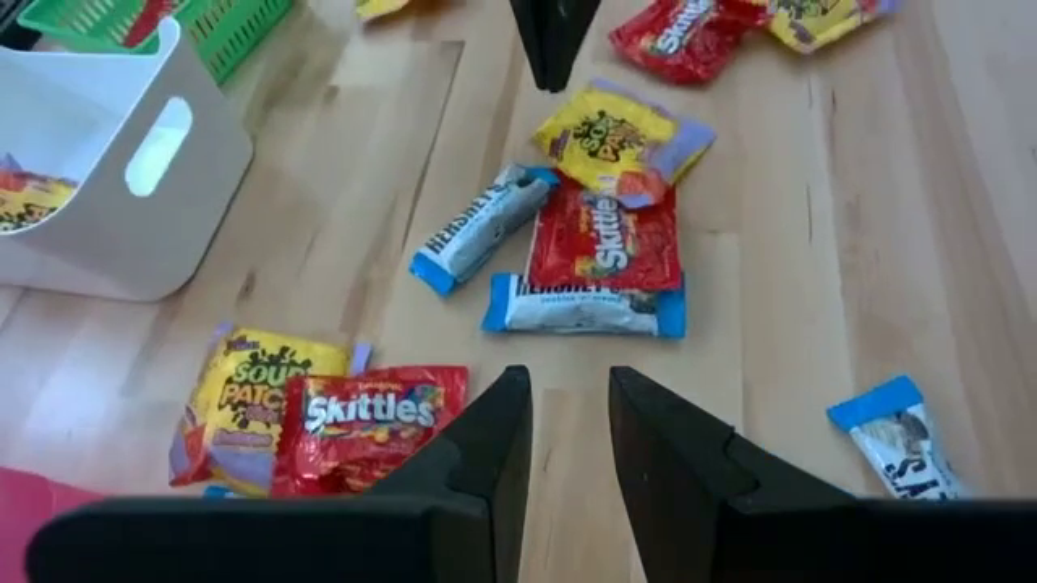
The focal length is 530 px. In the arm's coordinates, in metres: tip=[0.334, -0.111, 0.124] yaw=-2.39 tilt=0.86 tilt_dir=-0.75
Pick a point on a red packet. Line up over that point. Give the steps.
Red packet: at (371, 425)
Going straight down, the gripper lands at: (572, 489)
Gap right in the image ≈ -0.085 m
Gap up in the image ≈ 0.025 m
Image right, in the arm's axes = (cos(yaw), sin(yaw)) = (cos(-2.39), sin(-2.39)) = (-0.731, -0.683)
Image up, in the arm's axes = (-sin(yaw), cos(yaw)) = (0.683, -0.731)
Move = gap right · image right + gap up · image up = -0.085 · (-0.731, -0.683) + 0.025 · (0.683, -0.731) = (0.079, 0.040) m
Target = tip + move = (0.334, -0.111) + (0.079, 0.040) = (0.413, -0.071) m
Length of the move = √(0.079² + 0.040²) = 0.089 m
Lined up already (within 0.02 m)? 0.089 ≥ 0.02, so no
